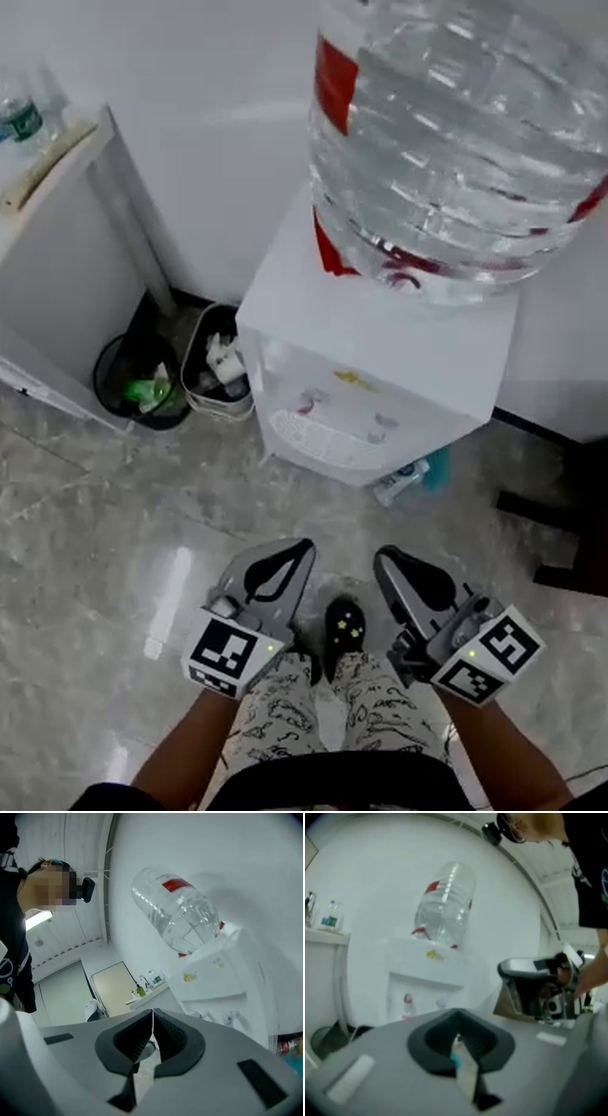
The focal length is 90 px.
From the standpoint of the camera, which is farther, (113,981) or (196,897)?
(113,981)

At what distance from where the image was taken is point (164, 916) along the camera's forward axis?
28.9cm

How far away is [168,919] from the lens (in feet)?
0.924

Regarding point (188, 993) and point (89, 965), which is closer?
point (188, 993)

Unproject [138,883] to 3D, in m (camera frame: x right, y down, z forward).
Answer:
(-0.059, -0.362, 0.318)

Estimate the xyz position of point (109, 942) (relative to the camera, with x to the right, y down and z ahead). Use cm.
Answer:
(-133.3, -69.6, 263.0)

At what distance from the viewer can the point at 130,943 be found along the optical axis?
1435mm

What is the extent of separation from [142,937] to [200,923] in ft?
2.837

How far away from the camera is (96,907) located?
64.03 inches

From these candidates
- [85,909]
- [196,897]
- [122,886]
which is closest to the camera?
[196,897]

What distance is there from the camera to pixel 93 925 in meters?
1.968

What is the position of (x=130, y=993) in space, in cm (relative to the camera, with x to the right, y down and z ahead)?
(-45.8, 64.3, 193.2)

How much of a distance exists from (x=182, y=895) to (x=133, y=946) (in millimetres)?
1188

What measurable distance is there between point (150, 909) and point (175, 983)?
302 millimetres

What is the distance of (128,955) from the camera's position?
68.67 inches

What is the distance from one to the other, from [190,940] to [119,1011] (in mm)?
1929

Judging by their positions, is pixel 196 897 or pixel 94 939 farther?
pixel 94 939

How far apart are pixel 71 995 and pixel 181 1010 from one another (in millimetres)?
2556

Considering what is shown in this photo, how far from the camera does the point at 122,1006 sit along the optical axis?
1753mm

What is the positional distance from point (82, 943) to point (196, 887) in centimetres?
297.1

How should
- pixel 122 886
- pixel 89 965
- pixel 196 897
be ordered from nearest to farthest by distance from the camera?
1. pixel 196 897
2. pixel 122 886
3. pixel 89 965

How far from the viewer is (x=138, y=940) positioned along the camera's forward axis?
1.155 m

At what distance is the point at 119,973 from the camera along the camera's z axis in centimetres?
213.4
